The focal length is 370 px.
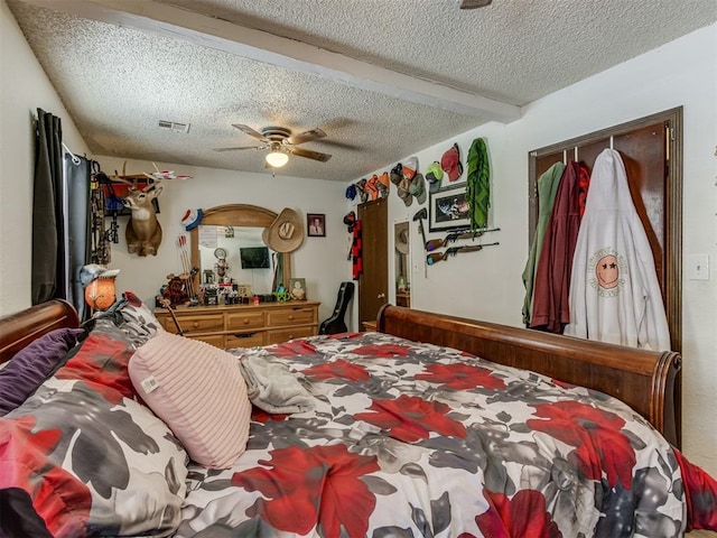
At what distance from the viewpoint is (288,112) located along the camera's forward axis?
2723 millimetres

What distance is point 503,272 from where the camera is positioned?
289 cm

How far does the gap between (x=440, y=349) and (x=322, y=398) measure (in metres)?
0.92

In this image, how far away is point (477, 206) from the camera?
9.77 ft

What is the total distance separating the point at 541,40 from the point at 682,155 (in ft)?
3.03

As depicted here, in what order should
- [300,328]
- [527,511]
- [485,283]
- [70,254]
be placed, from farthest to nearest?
[300,328] → [485,283] → [70,254] → [527,511]

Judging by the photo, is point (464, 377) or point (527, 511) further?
point (464, 377)

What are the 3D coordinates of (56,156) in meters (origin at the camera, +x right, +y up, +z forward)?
(-1.61, 0.60, 1.98)

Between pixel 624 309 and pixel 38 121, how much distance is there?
321 cm

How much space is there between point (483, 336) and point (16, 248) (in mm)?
2280

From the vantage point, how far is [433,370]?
176cm

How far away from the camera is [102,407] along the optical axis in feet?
2.73

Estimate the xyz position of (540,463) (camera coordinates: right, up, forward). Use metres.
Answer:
(0.51, -0.54, 1.03)

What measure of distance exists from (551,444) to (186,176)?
3921 mm

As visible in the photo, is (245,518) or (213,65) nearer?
(245,518)

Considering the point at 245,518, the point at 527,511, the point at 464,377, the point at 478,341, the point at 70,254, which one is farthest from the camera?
the point at 70,254

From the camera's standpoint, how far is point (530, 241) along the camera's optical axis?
2664 millimetres

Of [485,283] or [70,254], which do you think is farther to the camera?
[485,283]

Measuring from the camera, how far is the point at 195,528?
754 millimetres

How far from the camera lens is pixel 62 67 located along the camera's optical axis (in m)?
2.04

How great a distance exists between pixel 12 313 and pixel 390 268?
3.23 meters

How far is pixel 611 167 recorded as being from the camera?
2.09m

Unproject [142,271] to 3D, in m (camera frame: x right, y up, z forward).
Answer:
(-2.30, -0.03, 3.95)
